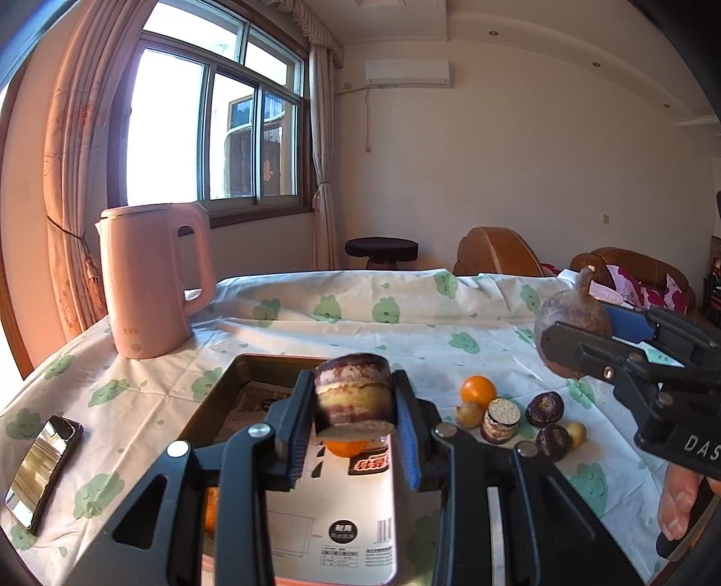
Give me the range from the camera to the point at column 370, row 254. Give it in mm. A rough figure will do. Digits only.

2069

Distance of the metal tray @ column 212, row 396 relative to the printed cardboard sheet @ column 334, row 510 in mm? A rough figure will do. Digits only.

132

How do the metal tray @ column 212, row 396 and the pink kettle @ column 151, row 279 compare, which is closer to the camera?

metal tray

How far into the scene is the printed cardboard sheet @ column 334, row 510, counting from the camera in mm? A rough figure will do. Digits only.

152

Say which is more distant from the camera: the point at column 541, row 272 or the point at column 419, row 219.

point at column 419, row 219

